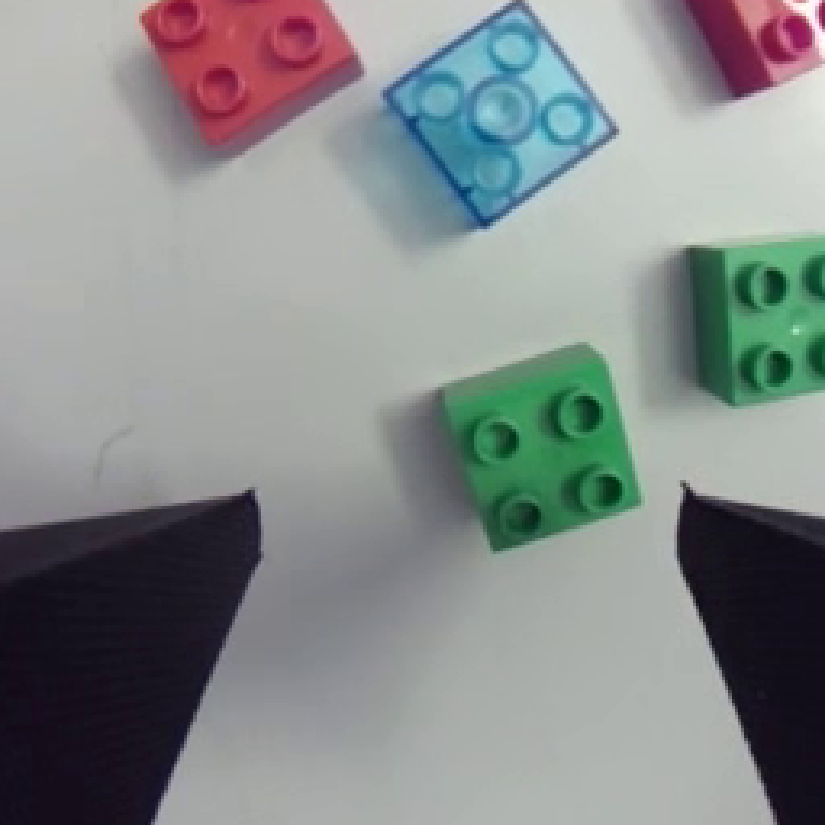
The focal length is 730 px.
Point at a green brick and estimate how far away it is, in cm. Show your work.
Location: (546, 446)
Opposite edges: (465, 470), (619, 421)
Size in pixels = √((619 − 465)² + (470 − 421)²) = 162 px
Real size ≈ 3.0 cm
Distance = focal length × real size / size in pixels = 730 × 3.0 / 162 = 13.5 cm
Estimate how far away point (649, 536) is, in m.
0.16
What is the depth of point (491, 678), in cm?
16.5
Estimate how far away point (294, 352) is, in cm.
15.1
